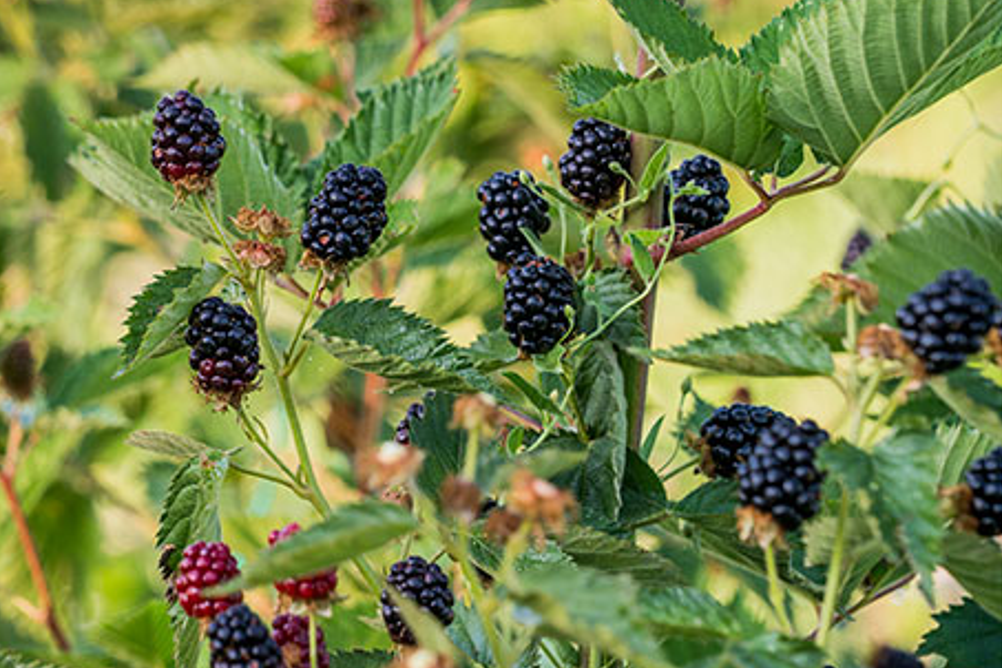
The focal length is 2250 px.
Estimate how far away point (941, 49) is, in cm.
53.9
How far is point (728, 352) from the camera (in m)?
0.509
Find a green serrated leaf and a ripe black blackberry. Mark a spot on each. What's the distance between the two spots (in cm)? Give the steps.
Green serrated leaf: at (700, 111), depth ≈ 53.7 cm
Ripe black blackberry: at (784, 472), depth ≈ 49.5 cm
Gap in the image plane ≈ 8.3 cm
Depth gap = 53.7 - 49.5 = 4.2 cm
Distance = √(gap in the image plane² + depth gap²) = √(8.3² + 4.2²) = 9.3 cm
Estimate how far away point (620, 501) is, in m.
0.562
